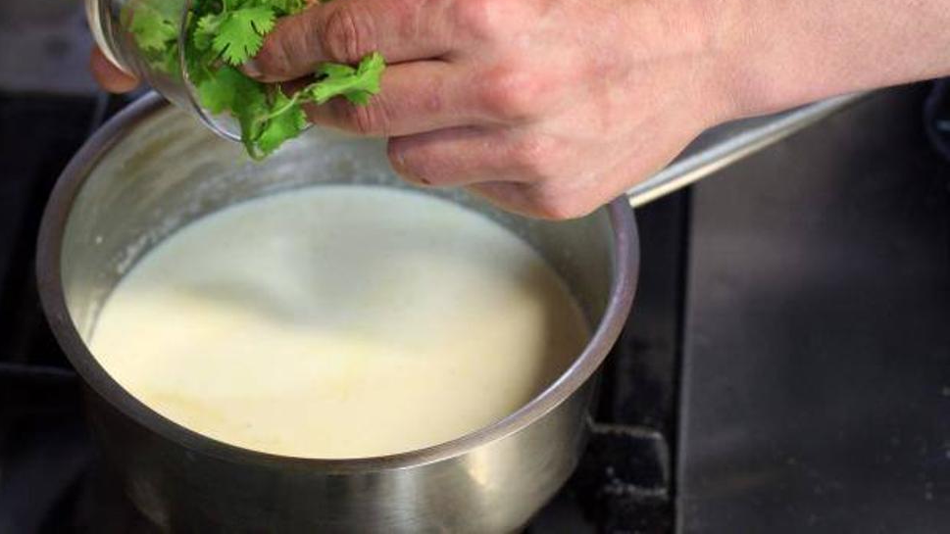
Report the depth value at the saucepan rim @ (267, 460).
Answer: Looks like 0.710 m.
